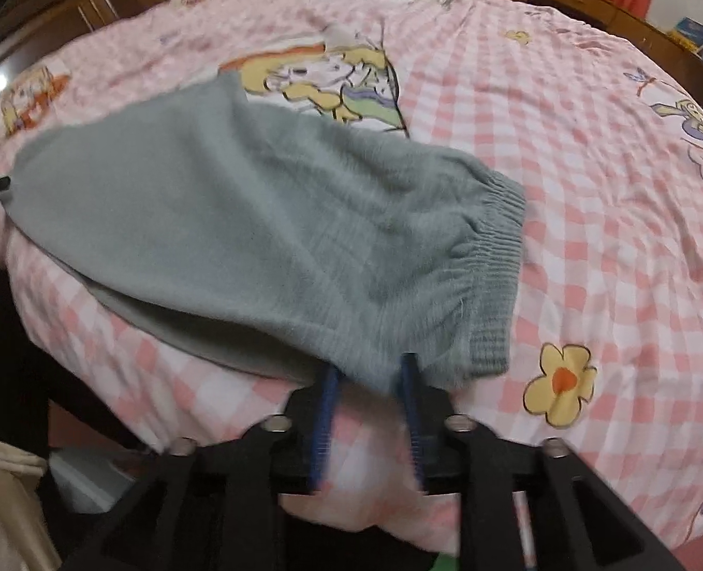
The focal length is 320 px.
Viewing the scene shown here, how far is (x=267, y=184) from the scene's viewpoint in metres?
0.177

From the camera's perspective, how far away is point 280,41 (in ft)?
1.216

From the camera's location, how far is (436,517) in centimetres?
12.0

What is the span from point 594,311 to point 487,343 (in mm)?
91

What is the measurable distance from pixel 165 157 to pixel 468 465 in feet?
0.833

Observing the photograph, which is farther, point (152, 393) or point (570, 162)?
point (570, 162)

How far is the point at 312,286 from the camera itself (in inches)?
5.70

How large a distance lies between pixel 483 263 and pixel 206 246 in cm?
14.5

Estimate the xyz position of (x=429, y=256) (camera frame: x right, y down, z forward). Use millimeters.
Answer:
(37, -14, 147)

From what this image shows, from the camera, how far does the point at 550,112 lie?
25.6cm

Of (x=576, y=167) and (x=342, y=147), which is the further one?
(x=576, y=167)

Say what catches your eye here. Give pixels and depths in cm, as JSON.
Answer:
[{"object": "grey pants", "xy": [247, 223], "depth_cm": 16.2}]

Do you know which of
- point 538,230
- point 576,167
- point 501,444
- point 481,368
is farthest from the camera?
point 576,167

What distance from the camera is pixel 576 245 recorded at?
0.169 meters

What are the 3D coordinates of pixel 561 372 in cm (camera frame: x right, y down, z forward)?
(10.8, 4.6, 13.5)

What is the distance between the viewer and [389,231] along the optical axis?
159 mm

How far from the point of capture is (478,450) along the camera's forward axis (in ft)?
0.214

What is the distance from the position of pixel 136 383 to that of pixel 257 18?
23.41 inches
